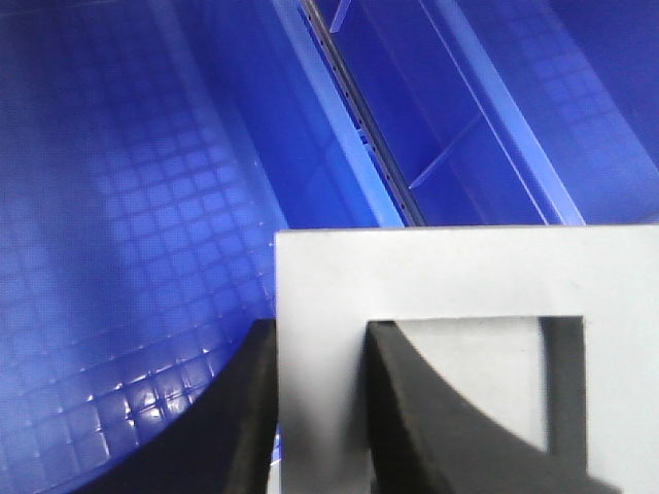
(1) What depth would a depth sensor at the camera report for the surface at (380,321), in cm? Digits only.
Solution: 11.4
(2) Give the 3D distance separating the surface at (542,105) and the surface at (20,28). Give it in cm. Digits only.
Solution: 54.5
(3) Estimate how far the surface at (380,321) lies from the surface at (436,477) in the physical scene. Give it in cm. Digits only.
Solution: 5.0
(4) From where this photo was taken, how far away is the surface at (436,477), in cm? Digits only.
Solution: 6.5
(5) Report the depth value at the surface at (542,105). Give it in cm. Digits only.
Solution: 58.2
